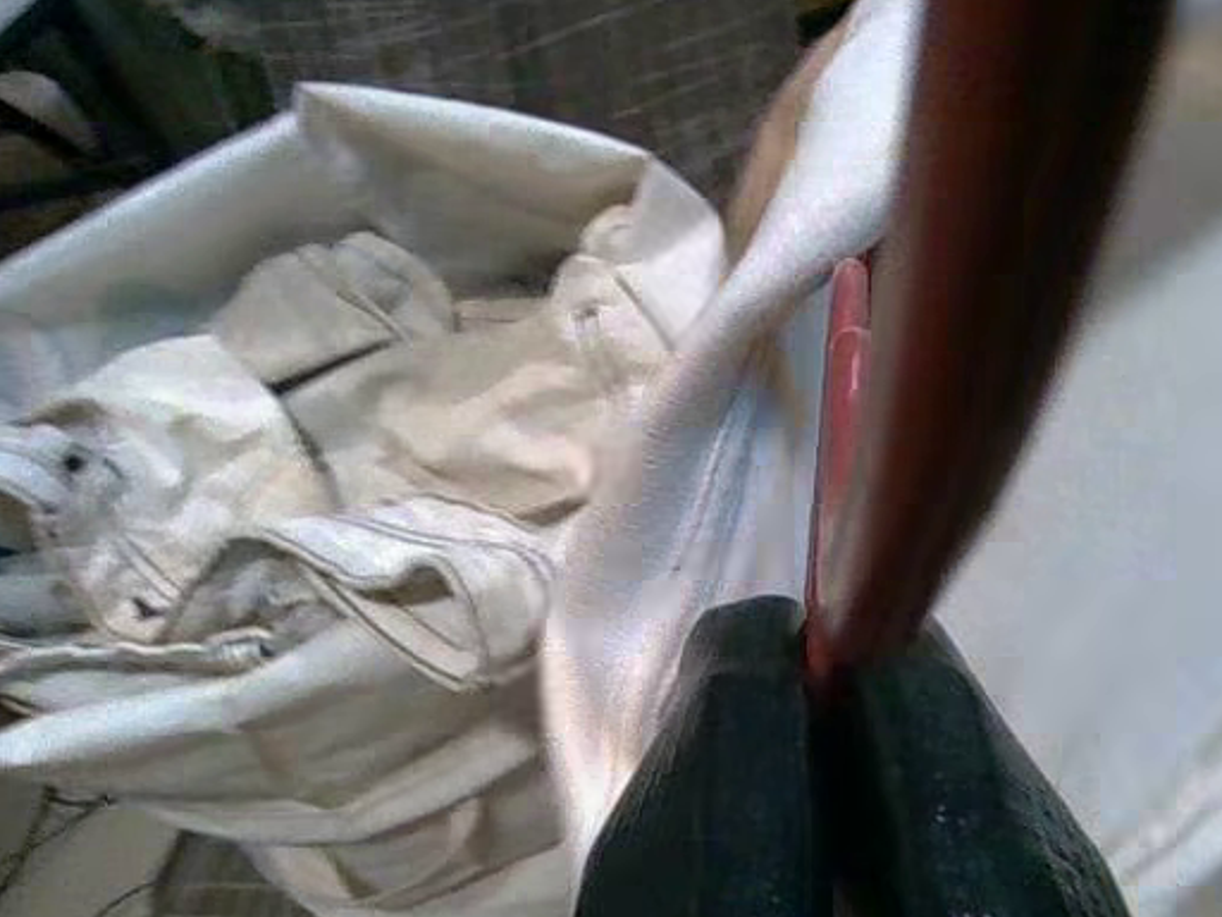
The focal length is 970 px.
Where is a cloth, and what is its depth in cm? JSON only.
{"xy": [244, 571], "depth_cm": 35.6}
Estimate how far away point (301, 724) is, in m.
0.353
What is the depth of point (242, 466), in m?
0.453
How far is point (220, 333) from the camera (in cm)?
50.5
